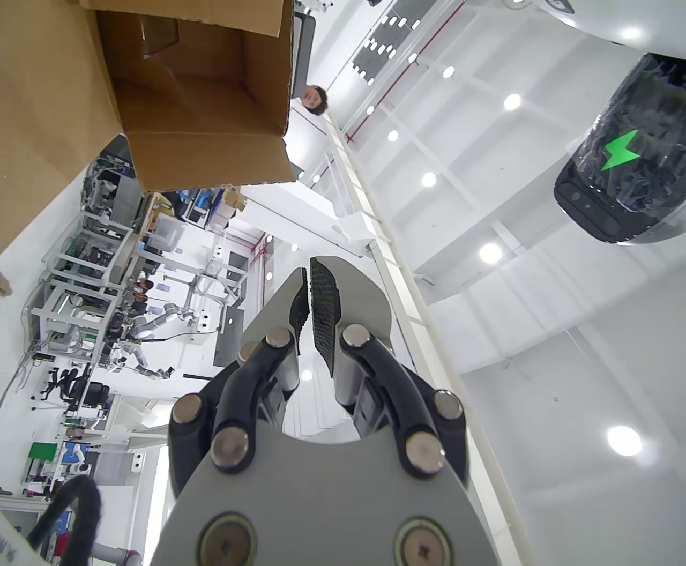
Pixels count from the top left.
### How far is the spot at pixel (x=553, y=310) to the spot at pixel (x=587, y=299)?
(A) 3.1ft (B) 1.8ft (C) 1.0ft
(B)

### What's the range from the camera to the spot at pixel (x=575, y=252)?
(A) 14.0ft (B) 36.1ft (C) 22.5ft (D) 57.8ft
(A)

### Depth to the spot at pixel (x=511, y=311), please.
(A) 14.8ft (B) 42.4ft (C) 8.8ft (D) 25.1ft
(A)

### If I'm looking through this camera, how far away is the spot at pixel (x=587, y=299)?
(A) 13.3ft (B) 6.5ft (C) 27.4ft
(A)

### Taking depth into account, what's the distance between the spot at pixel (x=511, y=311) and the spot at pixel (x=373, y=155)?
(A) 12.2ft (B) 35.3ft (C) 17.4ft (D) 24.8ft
(C)

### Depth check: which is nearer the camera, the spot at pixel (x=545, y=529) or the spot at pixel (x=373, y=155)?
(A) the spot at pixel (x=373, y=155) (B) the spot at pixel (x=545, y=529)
(B)

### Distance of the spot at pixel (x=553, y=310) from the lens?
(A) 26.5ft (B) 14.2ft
(B)

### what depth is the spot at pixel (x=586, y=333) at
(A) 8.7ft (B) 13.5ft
(B)

